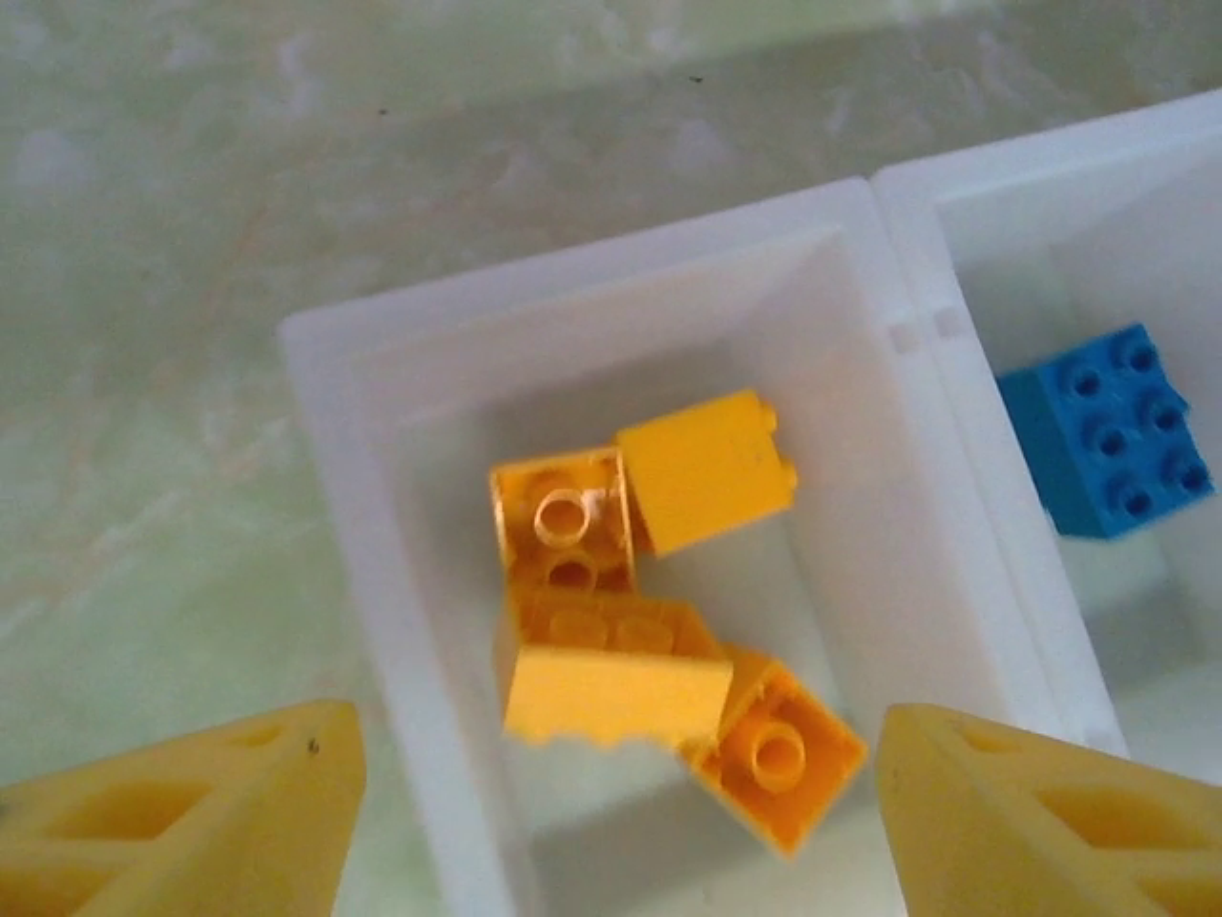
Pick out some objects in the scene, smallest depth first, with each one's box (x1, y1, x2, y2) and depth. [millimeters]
yellow toy brick: [496, 588, 733, 747]; 157 mm
yellow toy brick: [682, 644, 867, 856]; 174 mm
white plastic bin: [283, 180, 1088, 917]; 176 mm
blue toy brick: [999, 325, 1214, 539]; 187 mm
yellow toy brick: [617, 392, 796, 556]; 187 mm
yellow toy brick: [491, 447, 636, 592]; 187 mm
white plastic bin: [874, 92, 1222, 781]; 233 mm

